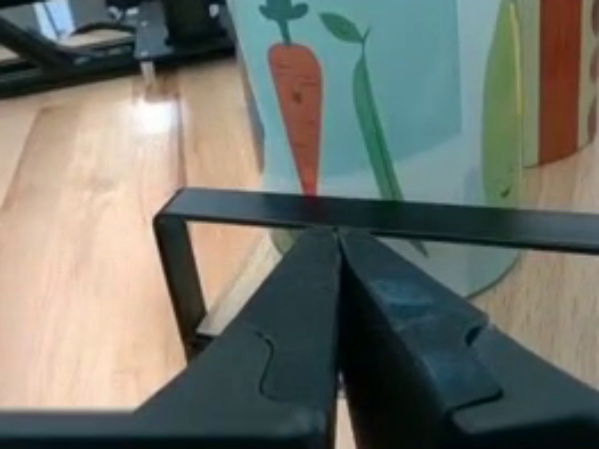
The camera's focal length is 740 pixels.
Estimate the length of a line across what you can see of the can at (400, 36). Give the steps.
Physical size ≈ 5.9 cm
Opposite edges: (235, 36), (520, 36)
Apparent size = 520 - 235 = 285 px
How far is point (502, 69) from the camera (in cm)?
15.2
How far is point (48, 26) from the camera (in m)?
1.002
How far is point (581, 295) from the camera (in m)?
0.160
